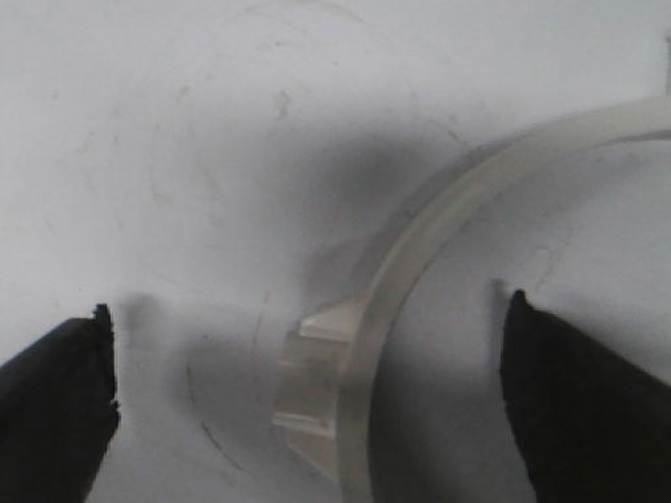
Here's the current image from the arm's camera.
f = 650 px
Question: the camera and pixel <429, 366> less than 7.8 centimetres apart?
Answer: no

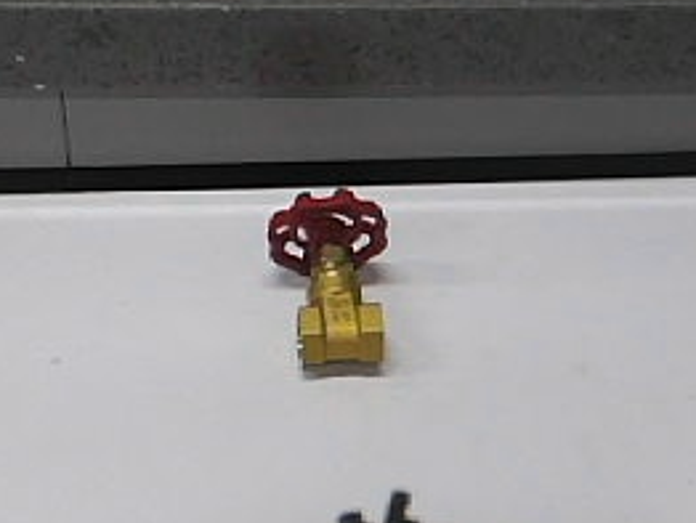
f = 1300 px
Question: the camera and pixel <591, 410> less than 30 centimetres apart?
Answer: no

